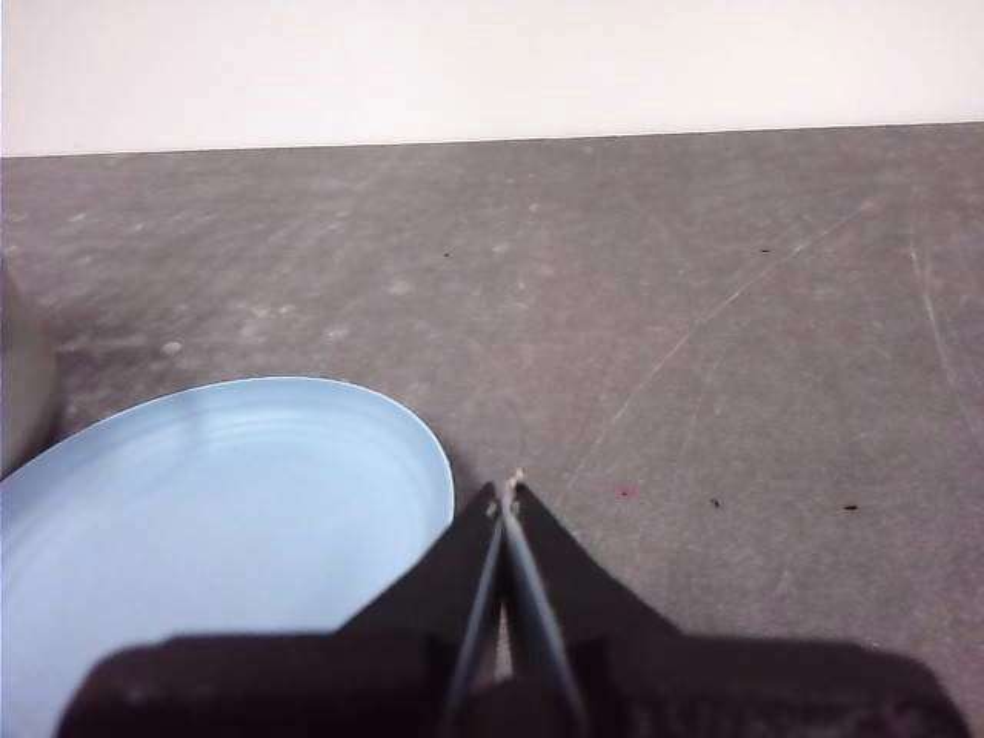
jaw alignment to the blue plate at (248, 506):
0.112 m to the left, 0.096 m down
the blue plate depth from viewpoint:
0.306 m
